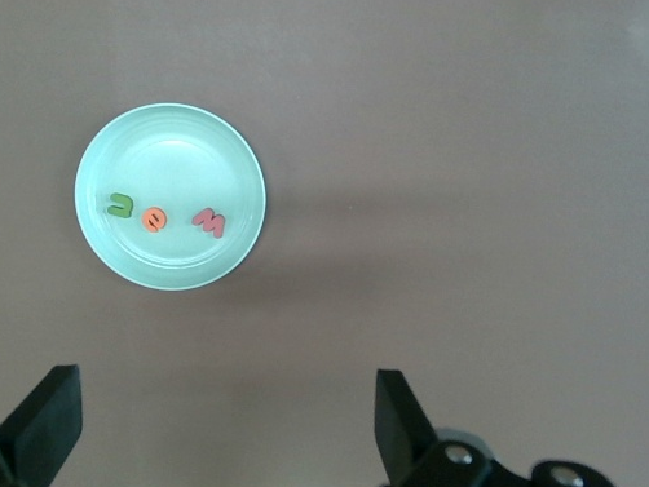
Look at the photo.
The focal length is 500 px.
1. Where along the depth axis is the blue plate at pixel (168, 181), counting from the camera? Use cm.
53.9
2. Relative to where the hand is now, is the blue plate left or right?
left
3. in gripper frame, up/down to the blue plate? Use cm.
up: 3.3
